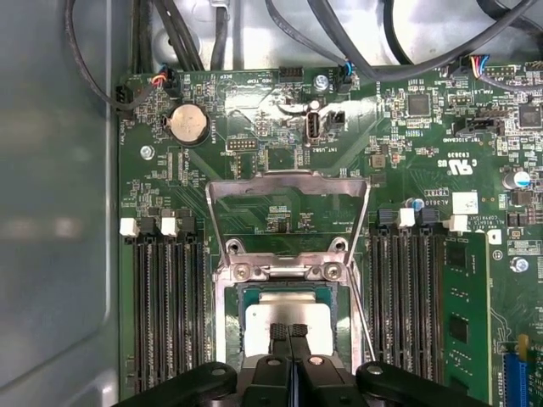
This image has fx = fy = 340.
Q: Can you measure the cpu cover at 288,177 to the surface at 177,56 (metres)? Return JSON.
A: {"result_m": 0.098}
Q: Can you measure the surface at 40,121 to the surface at 209,41 (metres)? Return JSON.
A: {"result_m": 0.111}
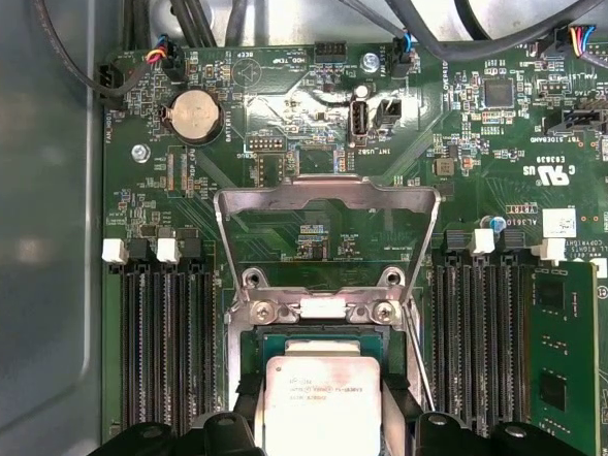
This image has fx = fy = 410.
Q: Can you measure the surface at 222,403 to the motherboard at 486,152 (metres)? Return JSON.
A: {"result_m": 0.146}
Q: Can you measure the surface at 382,66 to the surface at 262,153 (metres)? Return JSON.
A: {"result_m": 0.060}
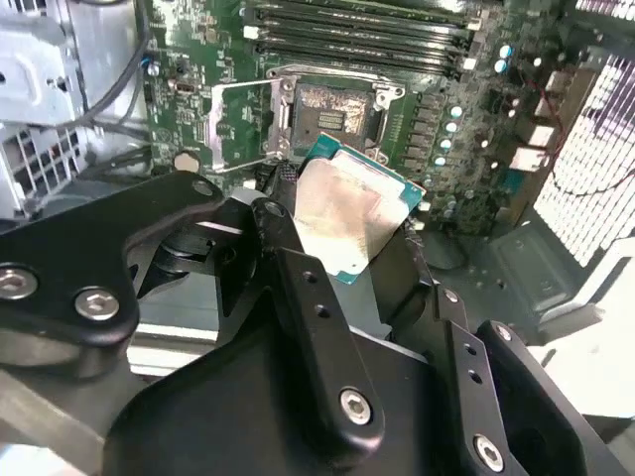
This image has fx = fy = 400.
Q: Can you measure the surface at 525,67 to the cpu cover at 243,123 (metres)? Return JSON.
A: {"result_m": 0.211}
Q: Can you measure the surface at 142,324 to the surface at 311,366 (metres)? Return JSON.
A: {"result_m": 0.192}
